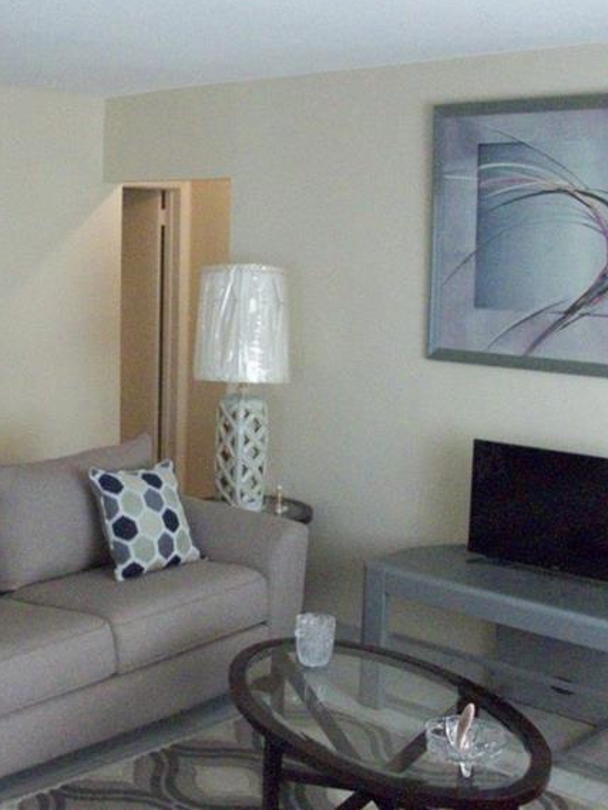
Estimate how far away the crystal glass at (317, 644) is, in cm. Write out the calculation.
Opposite edges: (314, 612), (314, 669)
Physical size: about 17.3 cm
Size in the image = 669 - 612 = 57 px
Focal length: about 1120 px
Distance = focal length * physical size / size in the image = 1120 * 17.3 / 57 = 339.9 cm
